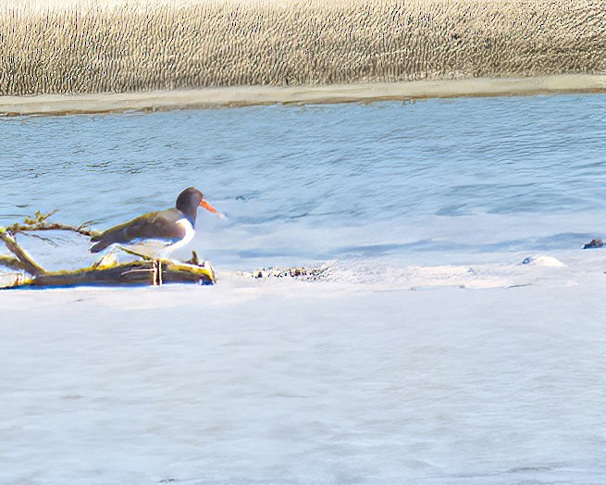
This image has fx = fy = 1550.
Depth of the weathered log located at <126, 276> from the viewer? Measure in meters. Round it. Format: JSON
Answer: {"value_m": 4.9}
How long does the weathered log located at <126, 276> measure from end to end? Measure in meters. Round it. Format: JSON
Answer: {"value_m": 0.6}
